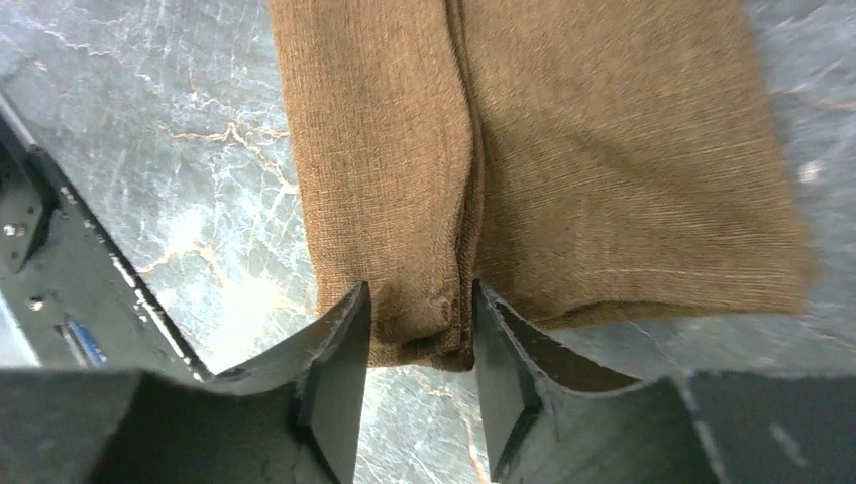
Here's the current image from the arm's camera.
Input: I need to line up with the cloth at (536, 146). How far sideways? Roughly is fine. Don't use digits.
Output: thirty-eight millimetres right
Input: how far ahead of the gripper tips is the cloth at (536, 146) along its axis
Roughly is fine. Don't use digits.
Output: thirty-three millimetres
